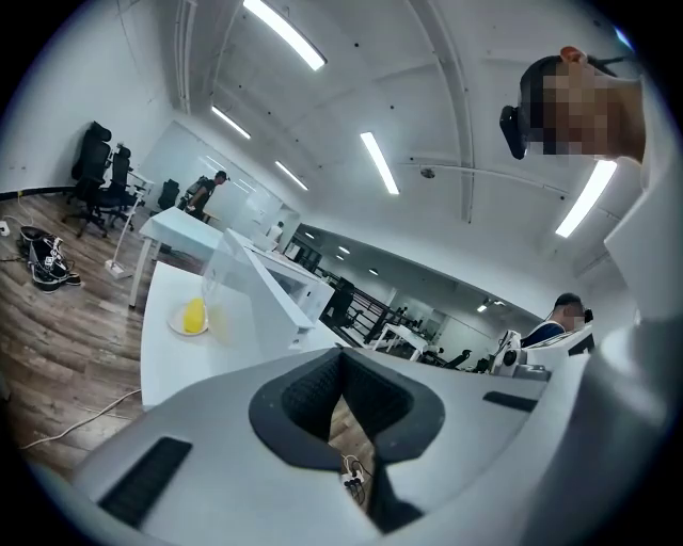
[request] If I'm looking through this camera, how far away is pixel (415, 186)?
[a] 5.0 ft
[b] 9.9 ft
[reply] b
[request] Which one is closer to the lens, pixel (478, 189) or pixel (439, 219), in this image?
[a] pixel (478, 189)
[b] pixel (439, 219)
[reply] a
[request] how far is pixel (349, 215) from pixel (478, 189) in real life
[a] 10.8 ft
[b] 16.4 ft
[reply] a
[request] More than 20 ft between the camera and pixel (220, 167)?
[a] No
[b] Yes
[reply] a
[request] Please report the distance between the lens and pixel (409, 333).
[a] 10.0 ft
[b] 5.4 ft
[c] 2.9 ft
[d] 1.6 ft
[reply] a
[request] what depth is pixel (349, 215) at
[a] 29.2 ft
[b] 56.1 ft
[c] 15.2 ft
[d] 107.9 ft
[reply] c
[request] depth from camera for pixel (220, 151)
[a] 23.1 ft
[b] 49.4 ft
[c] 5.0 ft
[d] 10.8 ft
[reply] d
